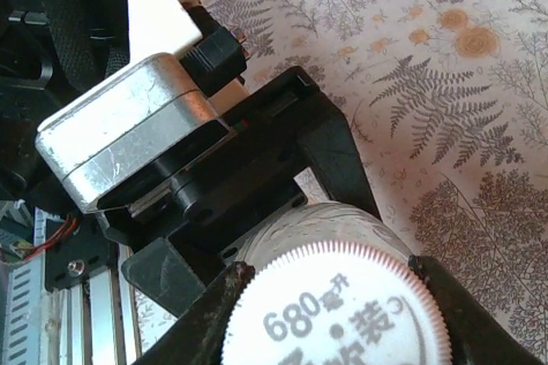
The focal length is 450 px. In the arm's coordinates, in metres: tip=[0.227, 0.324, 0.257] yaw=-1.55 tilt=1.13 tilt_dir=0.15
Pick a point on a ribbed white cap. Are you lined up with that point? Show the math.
Ribbed white cap: at (336, 328)
Spot straight below the gripper: (329, 280)
Offset right in the image ≈ 0.006 m
Offset up in the image ≈ -0.015 m
Image right, in the arm's axes = (cos(yaw), sin(yaw)) = (cos(-1.55), sin(-1.55)) = (0.021, -1.000)
Image up, in the arm's axes = (-sin(yaw), cos(yaw)) = (1.000, 0.021)
Move = offset right × image right + offset up × image up = 0.006 × (0.021, -1.000) + (-0.015) × (1.000, 0.021) = (-0.015, -0.006) m
Goal = tip + move = (0.227, 0.324) + (-0.015, -0.006) = (0.212, 0.318) m
Length of the move = √((-0.015)² + (-0.006)²) = 0.016 m
Lined up (within 0.02 m)? 0.016 < 0.02, so yes
